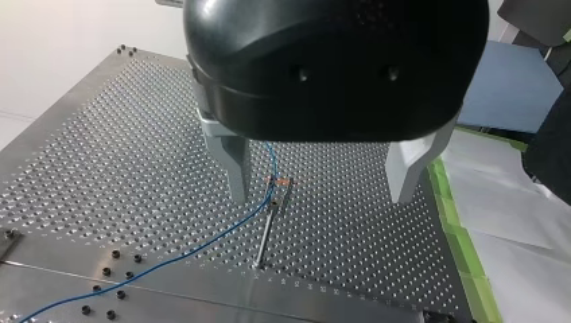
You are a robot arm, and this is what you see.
Q: The clipped post at (270, 218) closer than 100 cm to the lens? Yes or no?
A: yes
Q: How far is the spot at pixel (410, 217) from me, looking through this camera?
A: 78.0 cm
Q: Estimate how far from the lens the spot at pixel (101, 190) is.
A: 66.0 cm
Q: camera to the spot at pixel (193, 167) distance pls
A: 75.5 cm
Q: Does the spot at pixel (310, 226) sit beyond the 50 cm mark from the camera? Yes or no?
A: yes
Q: The spot at pixel (37, 279) is how far from the camera?
A: 51.5 cm
